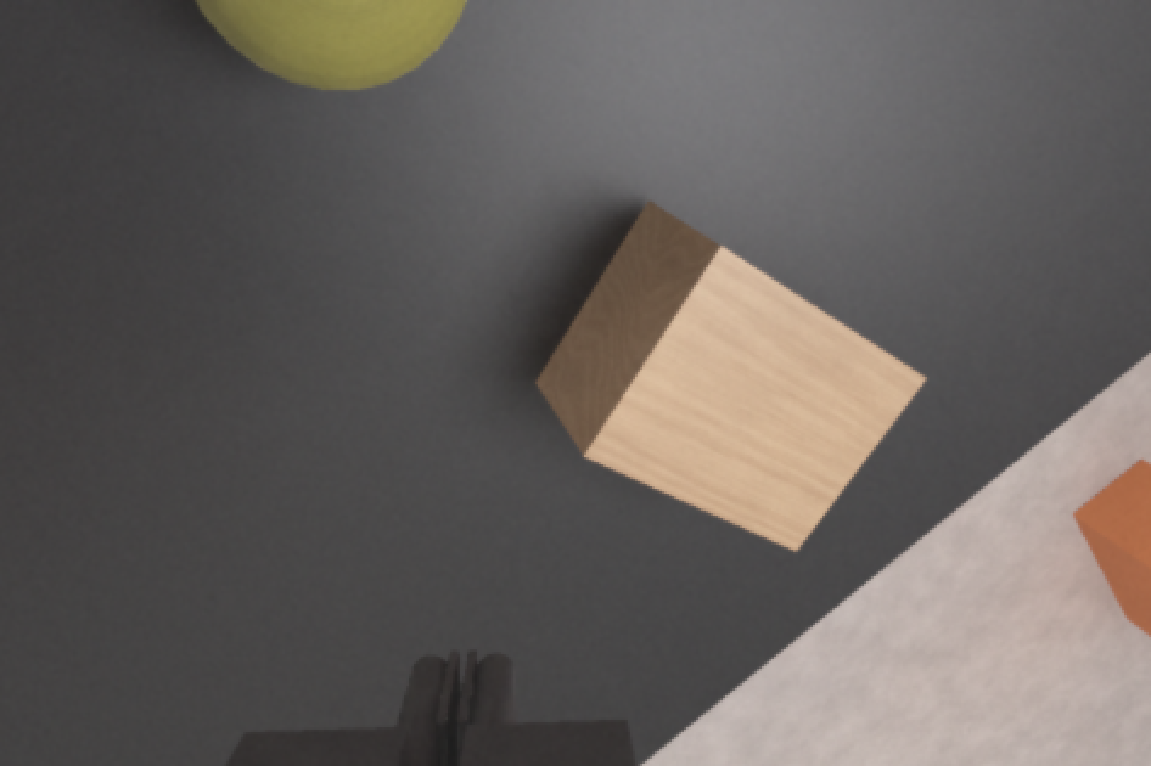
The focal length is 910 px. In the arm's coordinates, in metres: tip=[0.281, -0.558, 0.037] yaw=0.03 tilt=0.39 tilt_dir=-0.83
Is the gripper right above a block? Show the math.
Block: pixel (721, 383)
Spot straight below the gripper: (378, 395)
Error right in the picture ≈ 0.060 m
Error up in the picture ≈ 0.009 m
Picture right, in the arm's axes = (cos(yaw), sin(yaw)) = (cos(0.03), sin(0.03)) = (1.000, 0.030)
Picture up, in the arm's axes = (-sin(yaw), cos(yaw)) = (-0.030, 1.000)
Move = error right × picture right + error up × picture up = 0.060 × (1.000, 0.030) + 0.009 × (-0.030, 1.000) = (0.060, 0.011) m
New position = tip + move = (0.281, -0.558) + (0.060, 0.011) = (0.341, -0.547) m
Length of the move = √(0.060² + 0.011²) = 0.061 m
Lined up (within 0.02 m)? 0.061 ≥ 0.02, so no
